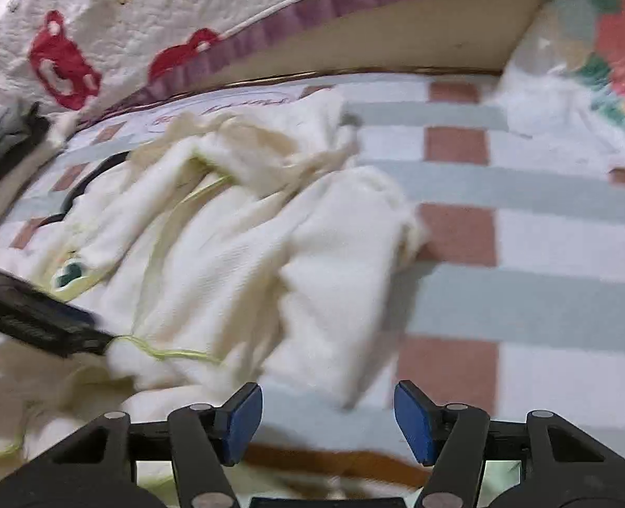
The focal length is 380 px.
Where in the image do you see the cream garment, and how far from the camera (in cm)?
(228, 254), 27.7 cm

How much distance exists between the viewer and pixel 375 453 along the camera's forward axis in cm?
21.0

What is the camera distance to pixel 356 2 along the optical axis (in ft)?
1.541

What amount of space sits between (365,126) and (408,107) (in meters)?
0.067

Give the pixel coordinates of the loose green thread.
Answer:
[166, 353]

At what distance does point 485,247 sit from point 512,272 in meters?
0.032

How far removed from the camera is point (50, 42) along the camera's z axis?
62.2 centimetres

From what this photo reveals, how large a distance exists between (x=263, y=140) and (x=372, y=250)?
163 mm

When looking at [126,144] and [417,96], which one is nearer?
[417,96]

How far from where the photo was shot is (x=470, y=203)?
33.0cm

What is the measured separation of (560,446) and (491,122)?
42.3cm

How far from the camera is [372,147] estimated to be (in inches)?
16.27

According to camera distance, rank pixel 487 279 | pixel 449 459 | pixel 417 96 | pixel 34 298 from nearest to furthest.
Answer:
pixel 449 459 → pixel 34 298 → pixel 487 279 → pixel 417 96

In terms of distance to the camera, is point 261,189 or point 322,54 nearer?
point 261,189

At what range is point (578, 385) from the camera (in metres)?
0.203

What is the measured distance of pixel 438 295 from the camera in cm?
27.4

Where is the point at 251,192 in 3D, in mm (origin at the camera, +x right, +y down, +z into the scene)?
(-54, -56, 345)

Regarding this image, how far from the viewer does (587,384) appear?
0.662 ft

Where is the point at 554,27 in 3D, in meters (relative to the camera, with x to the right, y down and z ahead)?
(0.314, -0.316, 0.385)

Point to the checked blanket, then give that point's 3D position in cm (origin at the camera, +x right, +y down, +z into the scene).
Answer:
(567, 265), at (20.2, 0.3, 26.5)
